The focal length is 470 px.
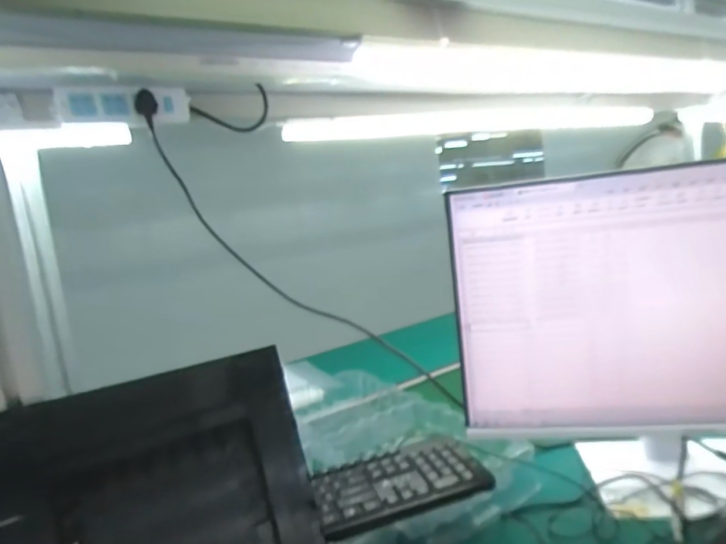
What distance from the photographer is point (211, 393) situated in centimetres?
49.7

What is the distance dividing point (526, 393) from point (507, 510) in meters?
0.149

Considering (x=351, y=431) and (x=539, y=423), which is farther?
(x=351, y=431)

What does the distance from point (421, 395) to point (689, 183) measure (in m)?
0.541

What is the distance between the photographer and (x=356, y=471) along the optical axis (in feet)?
1.920

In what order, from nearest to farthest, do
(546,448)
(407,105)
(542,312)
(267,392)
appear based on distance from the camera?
(267,392), (542,312), (546,448), (407,105)

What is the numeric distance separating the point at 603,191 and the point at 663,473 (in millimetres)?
401

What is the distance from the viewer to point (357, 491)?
0.545 metres

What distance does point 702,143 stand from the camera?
1602 millimetres

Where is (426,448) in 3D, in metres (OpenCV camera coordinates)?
(0.082, 0.229, 0.613)

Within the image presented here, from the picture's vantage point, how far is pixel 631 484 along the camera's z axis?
1.979ft

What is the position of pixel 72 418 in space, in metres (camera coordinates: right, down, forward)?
(-0.229, 0.115, 0.373)

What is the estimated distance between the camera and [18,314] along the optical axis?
1.287ft

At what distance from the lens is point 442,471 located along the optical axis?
1.836 feet

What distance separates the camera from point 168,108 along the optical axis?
756 millimetres

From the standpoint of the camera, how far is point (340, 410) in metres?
0.962

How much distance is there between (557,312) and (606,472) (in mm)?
257

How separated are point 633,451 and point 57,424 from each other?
27.89 inches

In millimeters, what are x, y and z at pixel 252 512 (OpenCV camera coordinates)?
(-93, 203, 400)

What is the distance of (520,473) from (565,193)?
0.395 metres

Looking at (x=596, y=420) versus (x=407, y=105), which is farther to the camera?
(x=407, y=105)

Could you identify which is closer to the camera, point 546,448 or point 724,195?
point 724,195

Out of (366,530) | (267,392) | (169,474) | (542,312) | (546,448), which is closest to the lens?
(169,474)
